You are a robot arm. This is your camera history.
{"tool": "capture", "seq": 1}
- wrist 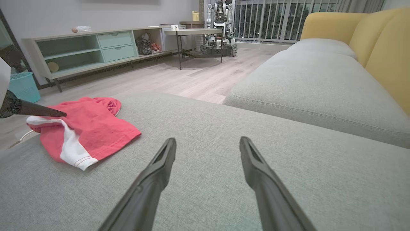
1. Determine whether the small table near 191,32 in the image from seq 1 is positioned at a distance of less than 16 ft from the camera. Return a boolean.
true
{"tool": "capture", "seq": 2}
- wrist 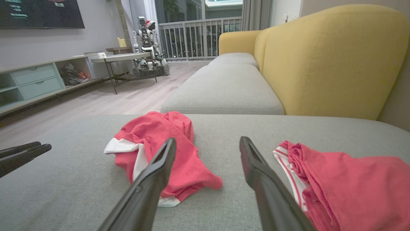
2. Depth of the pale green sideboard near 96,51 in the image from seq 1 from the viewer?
6.2 ft
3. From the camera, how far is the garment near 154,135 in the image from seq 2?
0.9 ft
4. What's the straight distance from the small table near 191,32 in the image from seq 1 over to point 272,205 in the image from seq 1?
7.4 ft
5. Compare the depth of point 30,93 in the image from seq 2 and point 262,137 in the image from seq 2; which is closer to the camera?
point 262,137 in the image from seq 2
